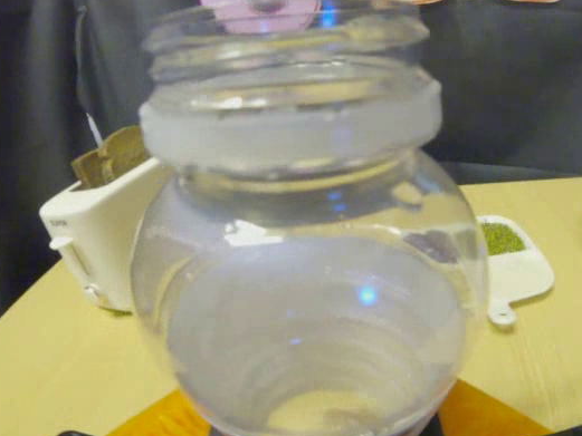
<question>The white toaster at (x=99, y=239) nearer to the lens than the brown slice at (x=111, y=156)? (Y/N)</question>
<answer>Y</answer>
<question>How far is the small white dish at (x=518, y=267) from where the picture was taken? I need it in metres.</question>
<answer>Depth: 0.313 m.</answer>
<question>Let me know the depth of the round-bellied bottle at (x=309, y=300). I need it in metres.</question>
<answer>I'd say 0.058 m.</answer>
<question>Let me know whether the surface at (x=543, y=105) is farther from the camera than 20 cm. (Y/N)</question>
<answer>Y</answer>
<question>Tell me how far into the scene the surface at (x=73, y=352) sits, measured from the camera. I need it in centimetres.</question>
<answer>The camera is 35.1 cm from the surface at (x=73, y=352).</answer>
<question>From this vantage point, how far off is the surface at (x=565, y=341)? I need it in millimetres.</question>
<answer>228 mm from the camera.</answer>
